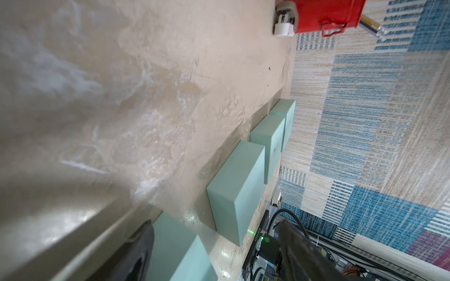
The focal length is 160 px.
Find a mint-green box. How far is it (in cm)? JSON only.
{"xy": [235, 189], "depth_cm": 16.5}
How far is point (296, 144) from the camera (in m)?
0.599
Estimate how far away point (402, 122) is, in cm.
41.1
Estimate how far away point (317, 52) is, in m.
0.453
